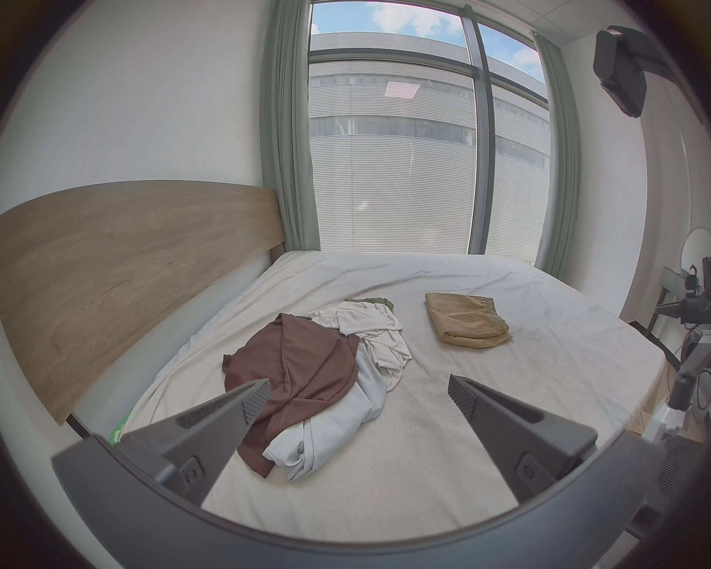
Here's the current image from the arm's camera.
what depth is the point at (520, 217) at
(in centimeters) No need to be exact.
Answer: 132 centimeters
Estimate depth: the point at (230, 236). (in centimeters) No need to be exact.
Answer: 75 centimeters
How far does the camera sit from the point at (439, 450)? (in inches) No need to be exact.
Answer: 10 inches
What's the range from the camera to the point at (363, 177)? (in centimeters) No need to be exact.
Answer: 136 centimeters
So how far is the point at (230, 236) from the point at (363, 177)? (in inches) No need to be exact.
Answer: 42 inches
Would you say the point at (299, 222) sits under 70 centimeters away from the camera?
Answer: nope
